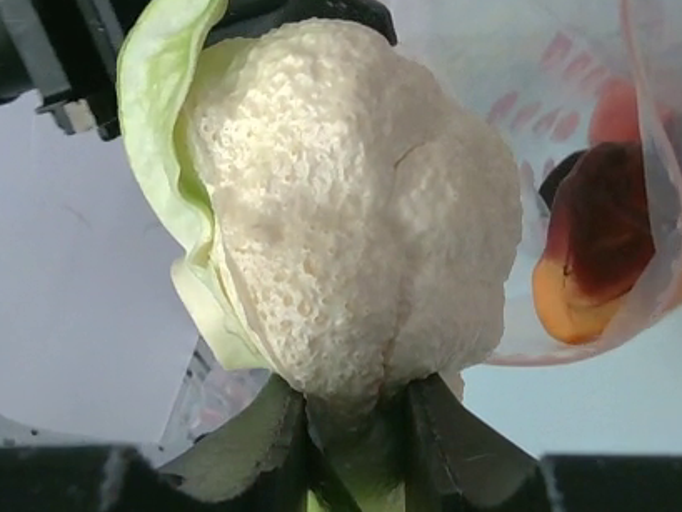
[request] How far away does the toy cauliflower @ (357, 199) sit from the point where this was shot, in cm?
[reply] 10.7 centimeters
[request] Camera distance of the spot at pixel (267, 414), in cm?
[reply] 10.2 centimeters
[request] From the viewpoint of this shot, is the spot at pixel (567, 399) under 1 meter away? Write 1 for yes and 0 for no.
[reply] 1
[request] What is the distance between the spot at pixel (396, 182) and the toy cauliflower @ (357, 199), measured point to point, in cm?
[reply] 0.8 centimeters
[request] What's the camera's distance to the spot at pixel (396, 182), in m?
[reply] 0.111 meters
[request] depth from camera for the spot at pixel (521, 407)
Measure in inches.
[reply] 19.4 inches
